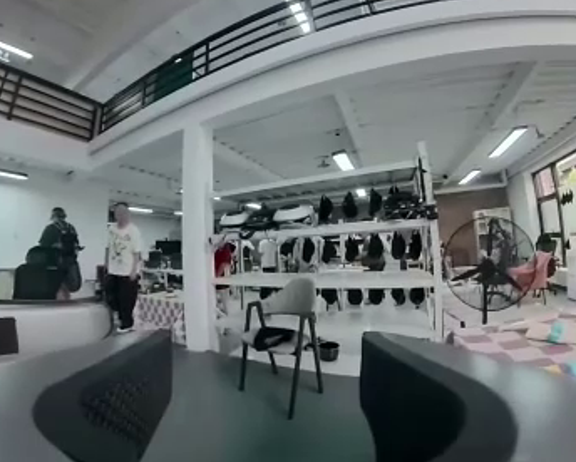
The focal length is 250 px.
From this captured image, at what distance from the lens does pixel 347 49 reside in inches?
69.56

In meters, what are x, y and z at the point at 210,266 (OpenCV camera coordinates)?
(-0.762, 0.363, 2.418)

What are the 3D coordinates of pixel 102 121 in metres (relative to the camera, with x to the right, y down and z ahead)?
(-3.121, -1.846, 3.406)

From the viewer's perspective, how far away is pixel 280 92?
78.66 inches

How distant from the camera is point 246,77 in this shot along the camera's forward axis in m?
2.086

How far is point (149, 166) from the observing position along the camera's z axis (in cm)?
375.1

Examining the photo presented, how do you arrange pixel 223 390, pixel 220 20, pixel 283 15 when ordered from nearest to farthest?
pixel 223 390 → pixel 283 15 → pixel 220 20

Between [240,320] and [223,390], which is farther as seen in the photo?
[240,320]

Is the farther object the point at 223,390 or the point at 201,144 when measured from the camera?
the point at 201,144

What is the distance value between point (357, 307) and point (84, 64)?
6.542m

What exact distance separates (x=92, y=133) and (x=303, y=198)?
360.8cm

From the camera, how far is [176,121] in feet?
8.076

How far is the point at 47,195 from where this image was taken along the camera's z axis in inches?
131.29

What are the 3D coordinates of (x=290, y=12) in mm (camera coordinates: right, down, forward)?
(83, -2420, 2258)

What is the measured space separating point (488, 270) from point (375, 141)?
259.4cm

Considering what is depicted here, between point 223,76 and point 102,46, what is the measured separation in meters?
3.818

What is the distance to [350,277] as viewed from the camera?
216.3cm

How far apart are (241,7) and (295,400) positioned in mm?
5783

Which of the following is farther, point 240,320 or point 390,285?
point 240,320

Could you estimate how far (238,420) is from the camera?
1.254 meters

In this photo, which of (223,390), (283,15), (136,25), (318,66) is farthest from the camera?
(136,25)

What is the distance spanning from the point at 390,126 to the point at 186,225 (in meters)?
2.924

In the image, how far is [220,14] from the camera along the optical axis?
12.409ft
